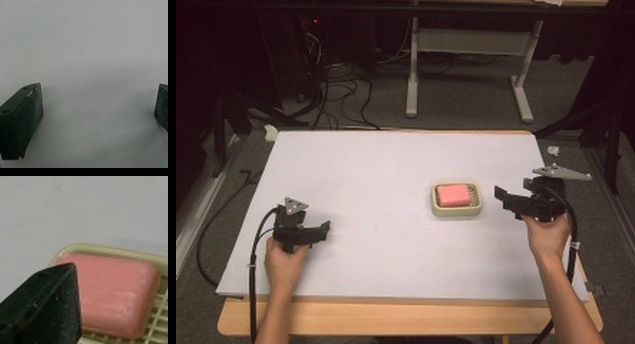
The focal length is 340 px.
How much deeper does the spot at pixel [31, 254] sit in the image than the spot at pixel [61, 330]? Use a full sentence.
Answer: The distance from the camera to the spot at pixel [31, 254] exceeds that to the spot at pixel [61, 330] by 25.6 cm.
Of the spot at pixel [147, 193] and the soap at [112, 293], which is a longer way from the camera? Use a full sentence.
Answer: Ranking the spot at pixel [147, 193] and the soap at [112, 293] by depth, the farther comes out as the spot at pixel [147, 193].
Find the depth of the spot at pixel [86, 217]. Use a full sentence.
Answer: Along the camera's viewing axis, the spot at pixel [86, 217] is 36.1 cm out.
So how far away from us is the spot at pixel [133, 182] in this picture? Use a full sentence.
Answer: The spot at pixel [133, 182] lies at roughly 37.6 cm from the camera.
Estimate the distance from the camera to the spot at pixel [41, 212]. Use a full sentence.
Answer: From where the picture was taken, the spot at pixel [41, 212] is about 38.9 cm away.
What is the distance between the camera and the spot at pixel [14, 270]? Tell me briefly.
Answer: The spot at pixel [14, 270] sits 33.9 cm from the camera.
